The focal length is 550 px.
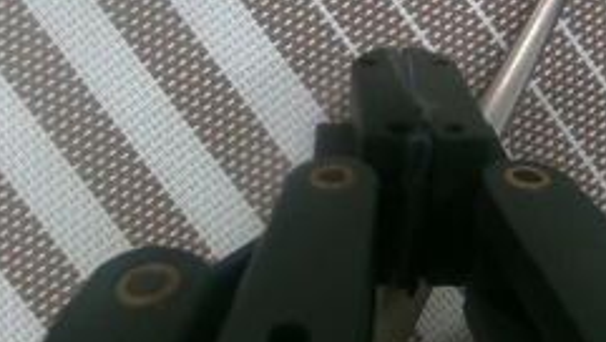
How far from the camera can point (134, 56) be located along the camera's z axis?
10.6 centimetres

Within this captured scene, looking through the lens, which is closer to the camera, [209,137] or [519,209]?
[519,209]

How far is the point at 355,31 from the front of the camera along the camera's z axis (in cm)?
10.5

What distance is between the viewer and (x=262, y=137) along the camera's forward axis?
0.348ft

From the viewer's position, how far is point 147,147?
107 mm

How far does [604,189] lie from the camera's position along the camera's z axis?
0.105 m

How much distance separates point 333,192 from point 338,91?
36 millimetres

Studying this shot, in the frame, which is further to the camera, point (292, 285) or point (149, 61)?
point (149, 61)

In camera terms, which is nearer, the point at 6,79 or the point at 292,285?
the point at 292,285

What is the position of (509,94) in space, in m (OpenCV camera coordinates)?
(0.041, -0.015, 0.104)

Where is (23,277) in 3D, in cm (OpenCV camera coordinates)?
(-5.1, 2.0, 10.7)

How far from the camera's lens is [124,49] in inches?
4.19

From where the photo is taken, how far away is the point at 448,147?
0.261 feet

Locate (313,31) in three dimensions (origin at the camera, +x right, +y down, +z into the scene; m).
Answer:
(0.002, -0.027, 0.106)

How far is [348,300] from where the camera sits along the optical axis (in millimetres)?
58

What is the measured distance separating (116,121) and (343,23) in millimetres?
47

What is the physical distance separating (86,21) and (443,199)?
0.244 ft

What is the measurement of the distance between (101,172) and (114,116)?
1.1 centimetres

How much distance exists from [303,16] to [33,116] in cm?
5.4

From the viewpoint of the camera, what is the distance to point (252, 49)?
0.106 meters
